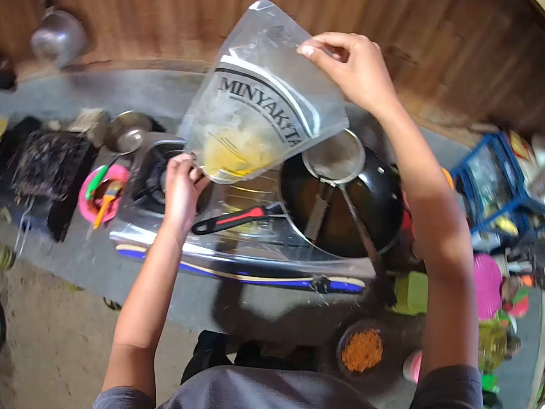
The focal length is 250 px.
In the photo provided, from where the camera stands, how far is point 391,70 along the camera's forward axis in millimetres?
493

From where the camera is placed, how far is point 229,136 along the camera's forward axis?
37.3cm

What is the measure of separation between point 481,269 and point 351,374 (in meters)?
0.516

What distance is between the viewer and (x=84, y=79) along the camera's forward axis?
23.47 inches

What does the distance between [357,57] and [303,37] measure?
0.240 ft

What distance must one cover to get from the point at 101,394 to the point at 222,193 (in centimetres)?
52.6

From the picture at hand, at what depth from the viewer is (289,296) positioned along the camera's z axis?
0.667 meters

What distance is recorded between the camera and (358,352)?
606 mm

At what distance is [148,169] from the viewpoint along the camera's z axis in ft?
2.062

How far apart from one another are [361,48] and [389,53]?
34.4 cm

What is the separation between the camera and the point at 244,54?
291 mm

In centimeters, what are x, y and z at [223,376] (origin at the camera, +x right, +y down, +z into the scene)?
(-5.5, 20.1, 24.0)

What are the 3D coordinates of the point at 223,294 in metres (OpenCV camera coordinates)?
(-0.133, 0.248, 0.653)

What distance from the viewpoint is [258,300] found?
25.85 inches

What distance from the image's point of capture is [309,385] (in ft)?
0.734

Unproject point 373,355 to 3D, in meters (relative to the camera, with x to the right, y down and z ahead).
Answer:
(0.304, 0.444, 0.606)
